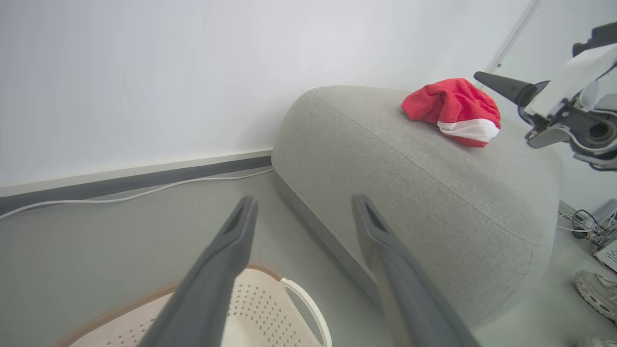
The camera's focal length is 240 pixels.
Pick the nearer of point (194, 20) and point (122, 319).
point (122, 319)
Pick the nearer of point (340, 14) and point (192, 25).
point (192, 25)
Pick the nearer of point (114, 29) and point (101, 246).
point (114, 29)
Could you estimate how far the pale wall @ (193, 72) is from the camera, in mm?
~500mm
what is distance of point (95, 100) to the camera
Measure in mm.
~428mm
